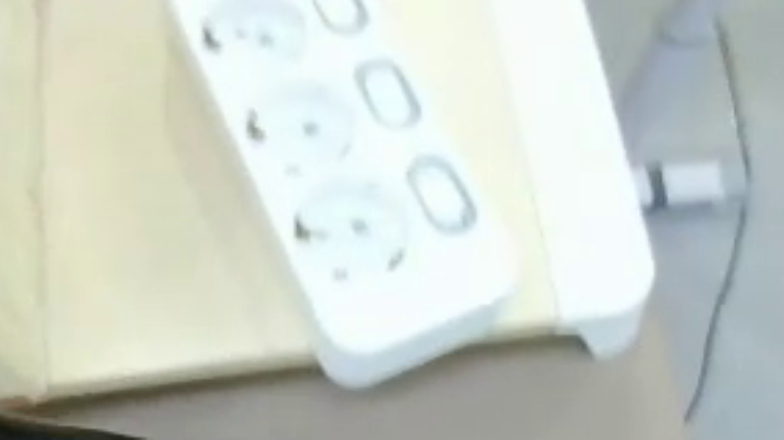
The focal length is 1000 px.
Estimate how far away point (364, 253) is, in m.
0.321
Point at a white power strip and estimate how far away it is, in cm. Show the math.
Pixel: (397, 253)
Edges: (240, 154), (416, 79)
Size in the image = sqrt((416 - 240)^2 + (154 - 79)^2) = 191 px
True size: about 6.7 cm
Depth = focal length * true size / size in the image = 1000 * 6.7 / 191 = 35.1 cm
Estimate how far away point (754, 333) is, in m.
1.413
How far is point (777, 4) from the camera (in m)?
1.585
